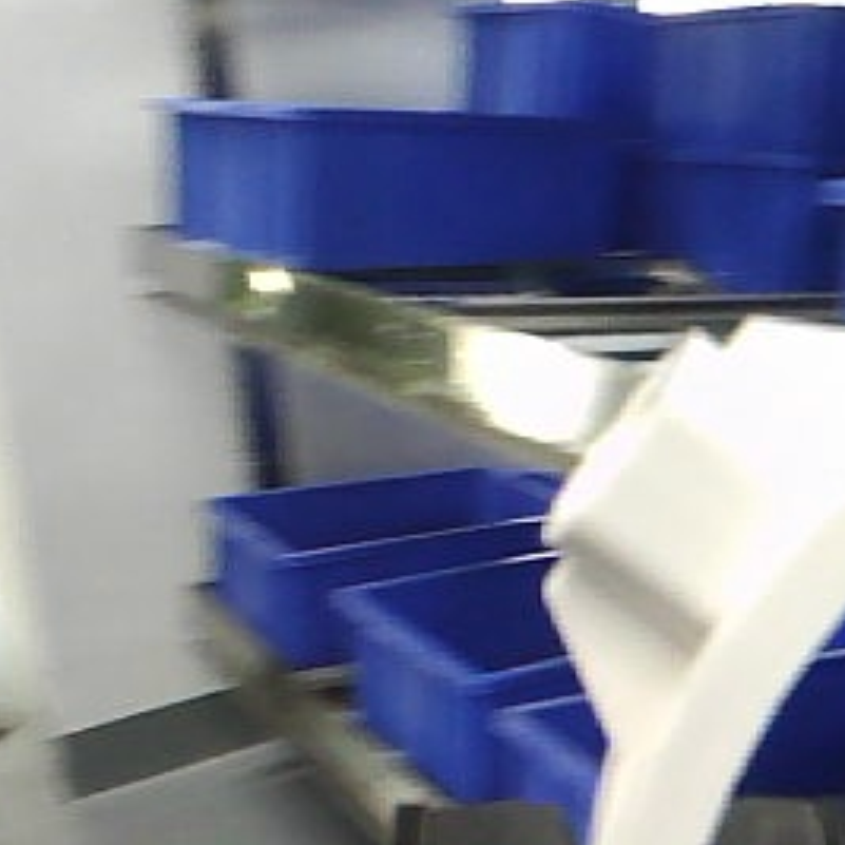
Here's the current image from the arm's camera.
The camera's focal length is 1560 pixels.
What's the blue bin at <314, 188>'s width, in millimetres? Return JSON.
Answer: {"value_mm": 171}
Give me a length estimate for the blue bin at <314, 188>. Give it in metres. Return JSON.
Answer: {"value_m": 0.550}
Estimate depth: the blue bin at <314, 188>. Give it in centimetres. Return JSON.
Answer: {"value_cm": 170.3}
